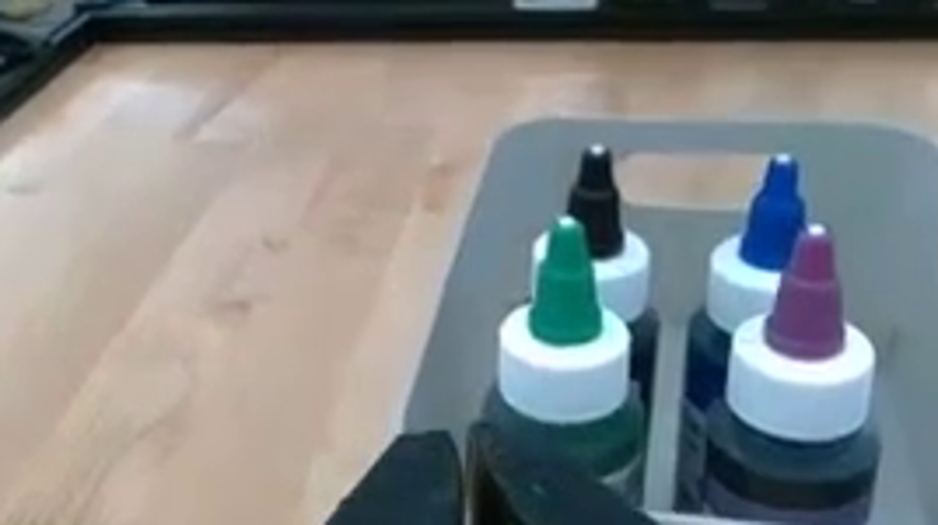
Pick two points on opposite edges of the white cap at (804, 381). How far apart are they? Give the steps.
Physical size: about 2.8 cm
Edges: (730, 375), (873, 387)
Size in pixels = sqrt((873 - 730)^2 + (387 - 375)^2) = 144 px
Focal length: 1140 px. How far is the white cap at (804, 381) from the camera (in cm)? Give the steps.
Distance = focal length * physical size / size in pixels = 1140 * 2.8 / 144 = 22.2 cm
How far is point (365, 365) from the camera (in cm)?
41.2
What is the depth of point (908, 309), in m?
0.357
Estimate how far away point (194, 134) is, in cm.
60.7
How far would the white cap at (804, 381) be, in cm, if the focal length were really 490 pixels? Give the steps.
Distance = focal length * physical size / size in pixels = 490 * 2.8 / 144 = 9.5 cm
